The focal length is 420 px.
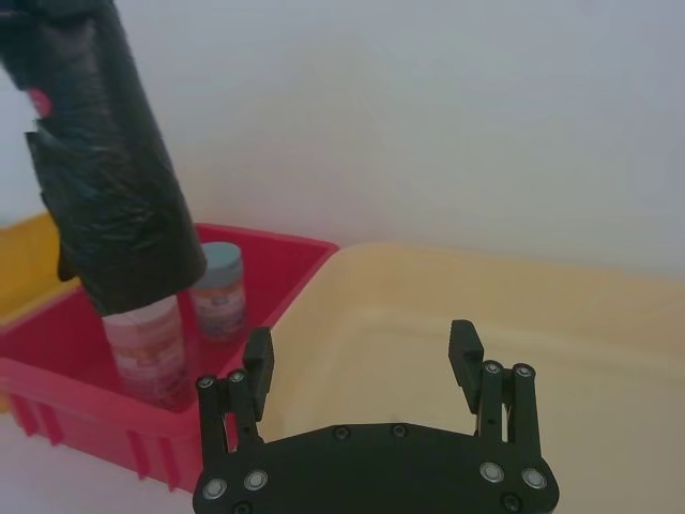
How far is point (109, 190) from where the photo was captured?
163 mm

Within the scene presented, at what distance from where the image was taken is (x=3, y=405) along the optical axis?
30.9cm

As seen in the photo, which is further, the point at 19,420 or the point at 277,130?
the point at 277,130

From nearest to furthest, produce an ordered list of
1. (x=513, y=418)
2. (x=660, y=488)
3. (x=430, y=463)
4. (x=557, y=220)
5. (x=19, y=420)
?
(x=430, y=463) < (x=513, y=418) < (x=660, y=488) < (x=19, y=420) < (x=557, y=220)

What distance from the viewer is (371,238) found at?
1.475 feet

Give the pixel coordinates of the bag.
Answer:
[112, 182]

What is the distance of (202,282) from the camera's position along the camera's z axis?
34.8cm

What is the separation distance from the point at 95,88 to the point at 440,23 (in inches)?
10.80

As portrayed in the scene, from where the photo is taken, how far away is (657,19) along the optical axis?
28.2cm

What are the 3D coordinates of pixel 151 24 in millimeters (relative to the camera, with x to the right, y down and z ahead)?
(-198, -239, 427)

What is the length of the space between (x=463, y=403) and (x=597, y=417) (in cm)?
9.5

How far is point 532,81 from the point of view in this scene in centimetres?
32.6

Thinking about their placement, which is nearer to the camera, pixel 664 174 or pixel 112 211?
pixel 112 211

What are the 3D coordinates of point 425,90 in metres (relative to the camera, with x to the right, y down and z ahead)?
(0.070, -0.143, 0.361)

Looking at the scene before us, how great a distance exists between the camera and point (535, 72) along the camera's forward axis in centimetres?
32.2

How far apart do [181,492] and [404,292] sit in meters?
0.247

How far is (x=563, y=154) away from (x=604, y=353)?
17.5 centimetres

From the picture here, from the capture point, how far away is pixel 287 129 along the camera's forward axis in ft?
1.402
